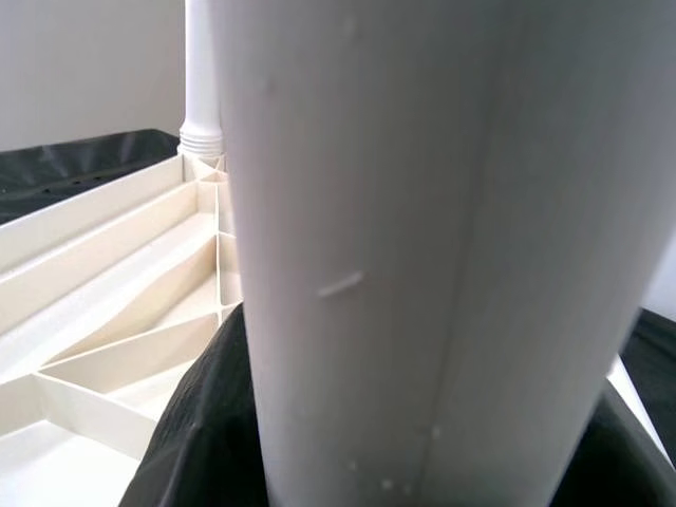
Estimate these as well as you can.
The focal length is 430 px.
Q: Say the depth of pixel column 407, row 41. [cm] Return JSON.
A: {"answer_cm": 3.8}
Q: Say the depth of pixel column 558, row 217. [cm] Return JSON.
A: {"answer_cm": 4.3}
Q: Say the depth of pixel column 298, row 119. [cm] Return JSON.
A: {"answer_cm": 4.4}
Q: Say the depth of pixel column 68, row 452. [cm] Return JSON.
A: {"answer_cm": 18.2}
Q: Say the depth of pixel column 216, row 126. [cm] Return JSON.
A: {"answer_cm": 44.3}
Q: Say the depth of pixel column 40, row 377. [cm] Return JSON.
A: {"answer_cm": 19.0}
